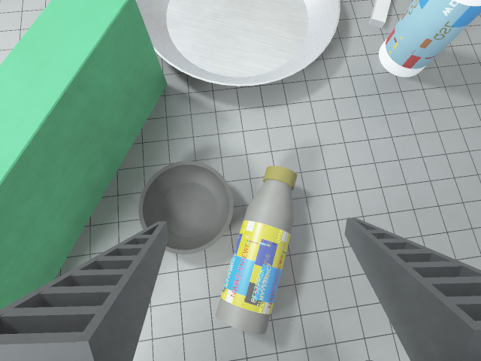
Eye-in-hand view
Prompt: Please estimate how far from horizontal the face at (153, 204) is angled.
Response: 48°.

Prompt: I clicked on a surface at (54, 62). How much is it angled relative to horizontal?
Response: 0°.

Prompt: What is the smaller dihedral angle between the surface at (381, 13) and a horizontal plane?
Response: 0°.

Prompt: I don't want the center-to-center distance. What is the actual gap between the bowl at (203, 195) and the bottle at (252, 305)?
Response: 1.1cm.

